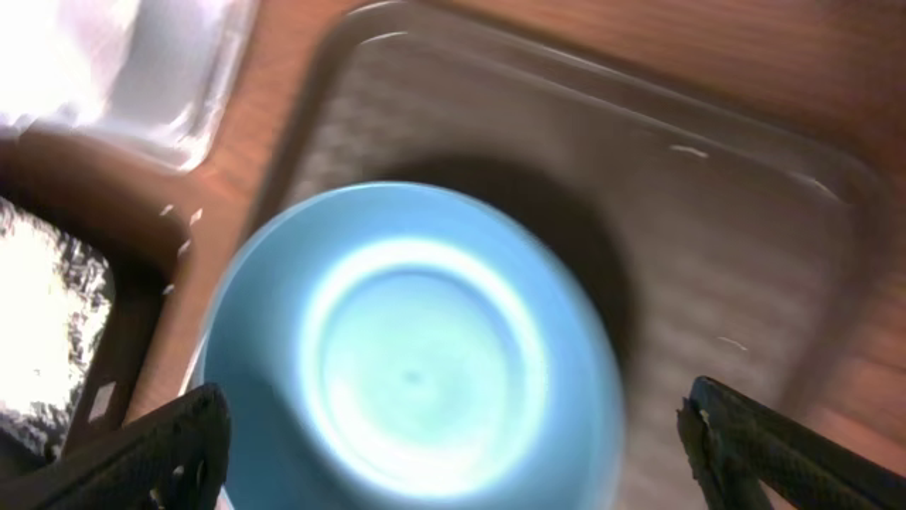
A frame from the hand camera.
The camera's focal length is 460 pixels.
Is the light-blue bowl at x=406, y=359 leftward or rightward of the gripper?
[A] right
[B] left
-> [B] left
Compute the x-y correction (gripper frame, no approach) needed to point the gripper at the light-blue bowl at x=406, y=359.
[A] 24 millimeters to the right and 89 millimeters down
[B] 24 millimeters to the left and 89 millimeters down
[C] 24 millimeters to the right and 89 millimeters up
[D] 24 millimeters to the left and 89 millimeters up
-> [B] 24 millimeters to the left and 89 millimeters down
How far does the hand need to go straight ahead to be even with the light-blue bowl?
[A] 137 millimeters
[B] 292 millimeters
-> [A] 137 millimeters
